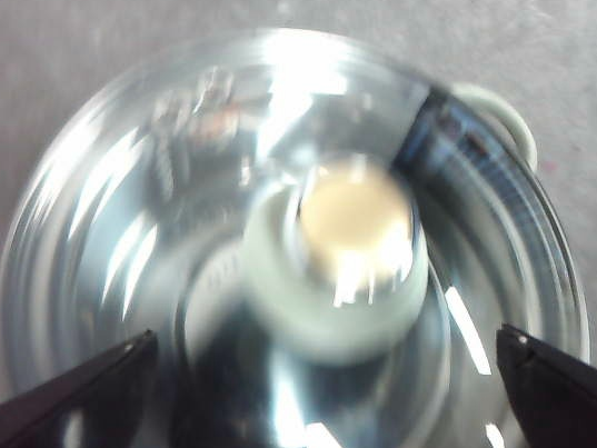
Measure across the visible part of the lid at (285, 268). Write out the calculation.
Actual span ≈ 24.9 cm
Endpoints: (2, 267), (573, 270)
Span in pixels = √((573 - 2)² + (270 - 267)²) = 571 px
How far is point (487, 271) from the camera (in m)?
0.276
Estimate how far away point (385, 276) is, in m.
0.177
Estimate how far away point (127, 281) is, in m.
0.255
